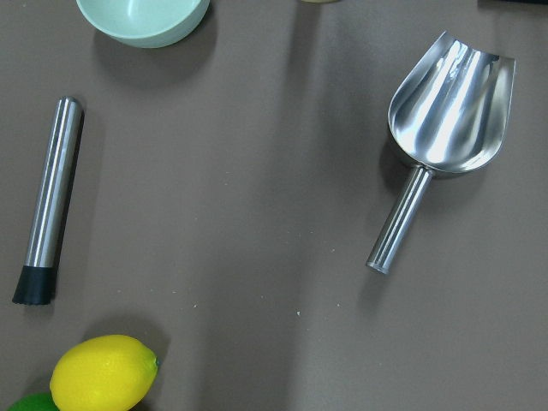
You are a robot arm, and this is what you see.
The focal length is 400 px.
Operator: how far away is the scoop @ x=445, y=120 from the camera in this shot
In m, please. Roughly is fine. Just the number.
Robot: 0.34
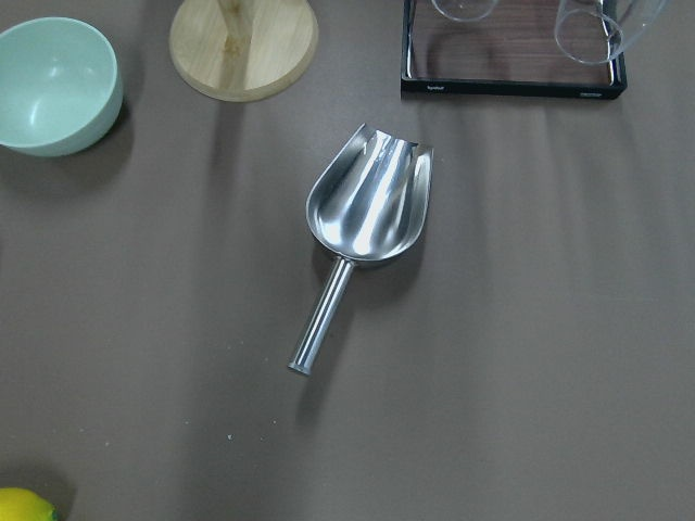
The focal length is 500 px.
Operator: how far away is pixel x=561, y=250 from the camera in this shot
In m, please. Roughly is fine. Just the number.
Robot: 0.44
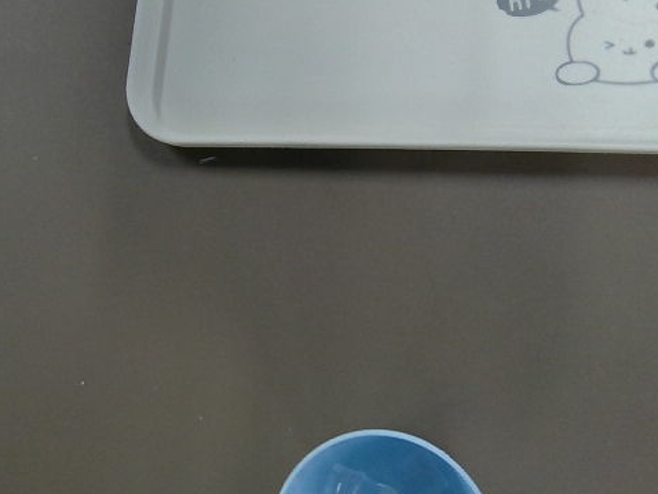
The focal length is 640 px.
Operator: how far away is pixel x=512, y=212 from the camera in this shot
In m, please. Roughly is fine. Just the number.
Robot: 0.30
